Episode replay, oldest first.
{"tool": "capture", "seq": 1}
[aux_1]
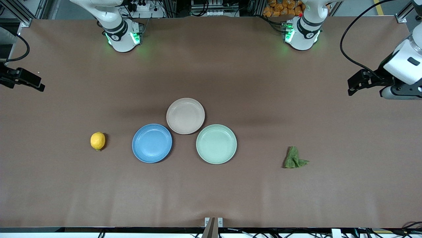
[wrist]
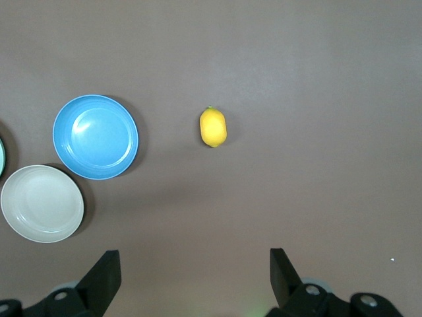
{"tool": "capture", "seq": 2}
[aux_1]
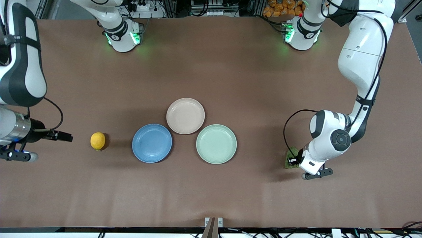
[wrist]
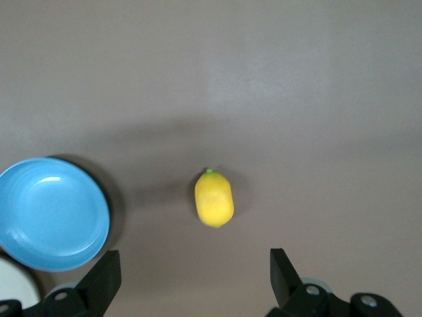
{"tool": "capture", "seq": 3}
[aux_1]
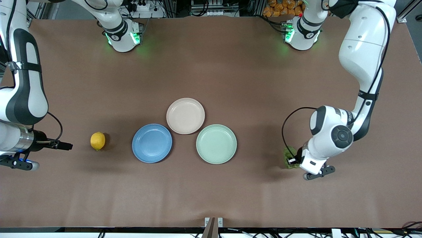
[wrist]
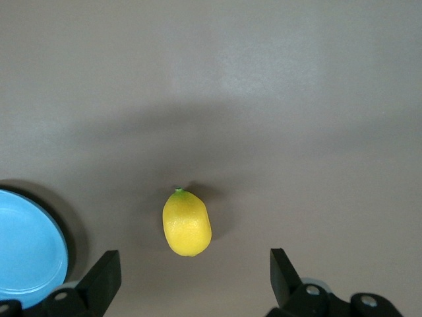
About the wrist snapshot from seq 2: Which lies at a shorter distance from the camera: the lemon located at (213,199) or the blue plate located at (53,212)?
It looks like the lemon is nearer.
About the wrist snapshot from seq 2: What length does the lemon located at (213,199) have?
I'd put the lemon located at (213,199) at 3.7 inches.
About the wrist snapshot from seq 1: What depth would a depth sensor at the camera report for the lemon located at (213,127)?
Maybe 21.9 inches.
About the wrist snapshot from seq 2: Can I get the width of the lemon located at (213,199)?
Around 2.3 inches across.
